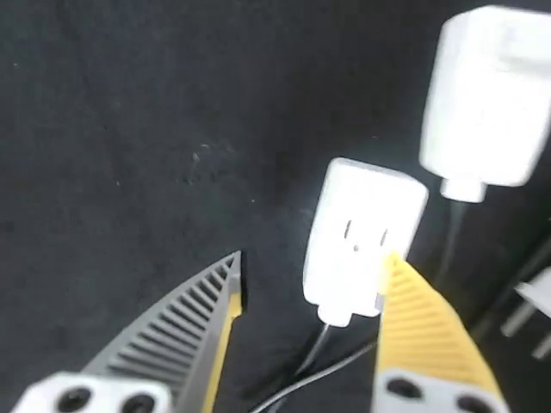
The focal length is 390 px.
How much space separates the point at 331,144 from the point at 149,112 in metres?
0.060

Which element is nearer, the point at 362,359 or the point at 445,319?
the point at 445,319

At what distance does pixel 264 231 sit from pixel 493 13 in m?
0.090

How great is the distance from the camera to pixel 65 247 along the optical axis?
14.4 cm

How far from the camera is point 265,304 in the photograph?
0.147 m

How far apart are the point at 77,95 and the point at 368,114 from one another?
0.307 ft

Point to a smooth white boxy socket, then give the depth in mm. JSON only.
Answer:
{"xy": [362, 233], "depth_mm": 116}

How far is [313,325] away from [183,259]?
0.180ft

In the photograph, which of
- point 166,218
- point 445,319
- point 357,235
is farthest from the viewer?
point 166,218

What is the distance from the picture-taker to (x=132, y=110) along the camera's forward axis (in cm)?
12.8

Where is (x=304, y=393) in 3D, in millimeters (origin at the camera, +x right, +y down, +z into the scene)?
(16, 77, 159)

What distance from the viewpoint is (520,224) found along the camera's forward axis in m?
0.132

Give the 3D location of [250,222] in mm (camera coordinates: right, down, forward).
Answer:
(-5, 7, 137)

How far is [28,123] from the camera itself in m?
0.131

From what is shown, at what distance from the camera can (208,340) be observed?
3.64 inches

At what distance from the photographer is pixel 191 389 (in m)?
0.079

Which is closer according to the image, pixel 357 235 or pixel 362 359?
pixel 357 235

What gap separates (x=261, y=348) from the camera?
0.153 meters
